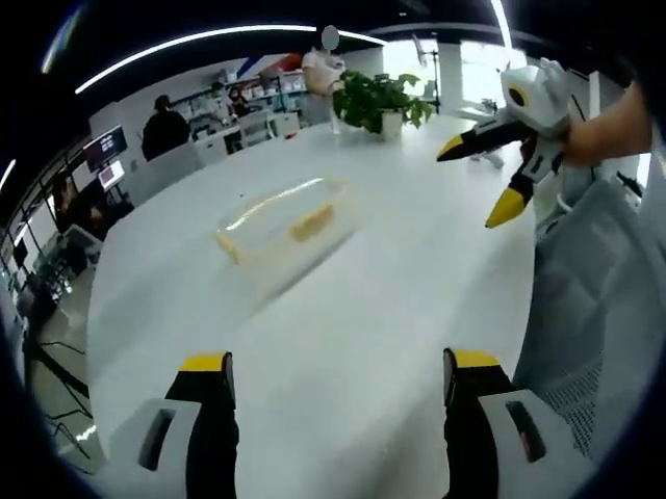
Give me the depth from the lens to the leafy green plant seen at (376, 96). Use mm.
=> 599
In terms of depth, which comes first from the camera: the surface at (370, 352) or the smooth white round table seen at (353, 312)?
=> surface at (370, 352)
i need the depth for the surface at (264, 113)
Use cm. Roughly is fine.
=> 244
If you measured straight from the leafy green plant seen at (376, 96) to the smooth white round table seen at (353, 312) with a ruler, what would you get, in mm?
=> 696
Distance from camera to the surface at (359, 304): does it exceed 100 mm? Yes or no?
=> yes
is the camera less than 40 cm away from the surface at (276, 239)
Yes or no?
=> yes
